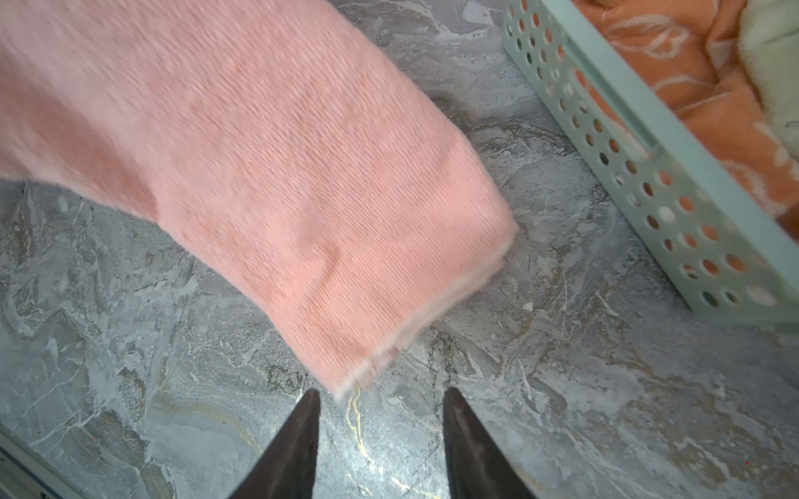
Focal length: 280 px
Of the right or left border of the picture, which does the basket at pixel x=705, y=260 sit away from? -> left
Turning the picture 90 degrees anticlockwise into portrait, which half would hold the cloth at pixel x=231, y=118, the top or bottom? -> bottom
